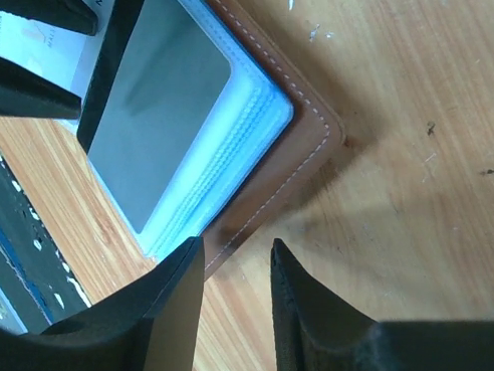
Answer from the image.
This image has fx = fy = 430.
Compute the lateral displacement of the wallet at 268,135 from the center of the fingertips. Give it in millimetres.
11 mm right

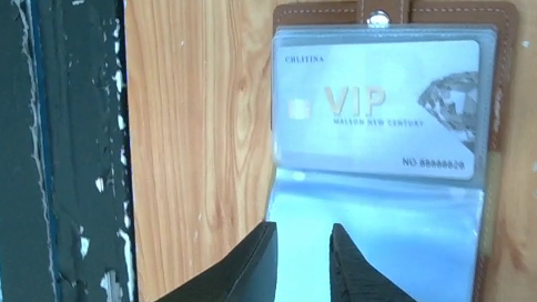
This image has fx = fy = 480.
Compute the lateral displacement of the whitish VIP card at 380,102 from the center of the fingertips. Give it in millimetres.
31 mm right

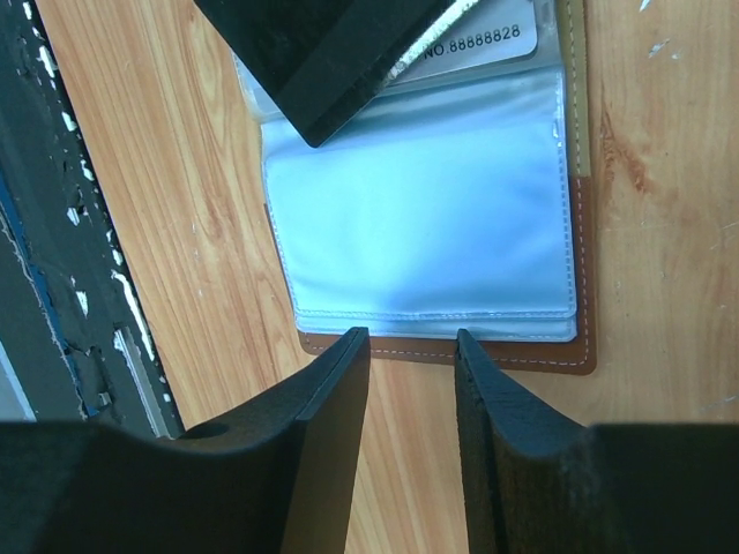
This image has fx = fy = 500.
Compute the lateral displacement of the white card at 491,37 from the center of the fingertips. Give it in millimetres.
21 mm right

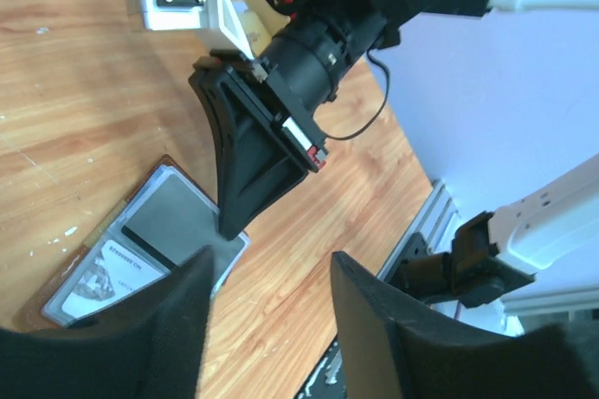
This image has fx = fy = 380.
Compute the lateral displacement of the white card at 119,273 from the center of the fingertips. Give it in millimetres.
101 mm left

